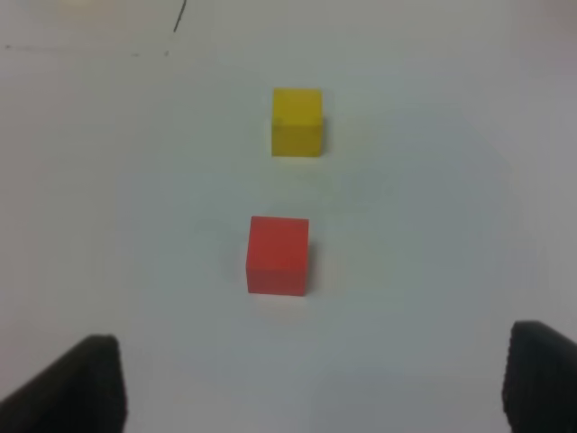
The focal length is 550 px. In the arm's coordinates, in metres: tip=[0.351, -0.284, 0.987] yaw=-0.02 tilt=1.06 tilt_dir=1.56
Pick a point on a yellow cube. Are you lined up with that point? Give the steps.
Yellow cube: pixel (297, 122)
Where the gripper would land if lowered straight down: below the picture
Gap right in the picture: about 0.009 m
Gap up in the picture: about 0.272 m
Picture right, in the arm's axes = (cos(yaw), sin(yaw)) = (cos(-0.02), sin(-0.02)) = (1.000, -0.020)
Picture up, in the arm's axes = (-sin(yaw), cos(yaw)) = (0.020, 1.000)
Move = gap right * picture right + gap up * picture up = 0.009 * (1.000, -0.020) + 0.272 * (0.020, 1.000) = (0.014, 0.272) m
Goal = tip + move = (0.351, -0.284) + (0.014, 0.272) = (0.365, -0.012) m
Length of the move = sqrt(0.014^2 + 0.272^2) = 0.272 m
Lined up (within 0.02 m)? 0.272 >= 0.02, so no
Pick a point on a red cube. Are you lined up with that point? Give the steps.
Red cube: pixel (279, 255)
Where the gripper would land if lowered straight down: below the picture
Gap right in the picture: about -0.006 m
Gap up in the picture: about 0.153 m
Picture right, in the arm's axes = (cos(yaw), sin(yaw)) = (cos(-0.02), sin(-0.02)) = (1.000, -0.020)
Picture up, in the arm's axes = (-sin(yaw), cos(yaw)) = (0.020, 1.000)
Move = gap right * picture right + gap up * picture up = -0.006 * (1.000, -0.020) + 0.153 * (0.020, 1.000) = (-0.003, 0.153) m
Goal = tip + move = (0.351, -0.284) + (-0.003, 0.153) = (0.348, -0.131) m
Length of the move = sqrt((-0.003)^2 + 0.153^2) = 0.153 m
Lined up (within 0.02 m)? 0.153 >= 0.02, so no
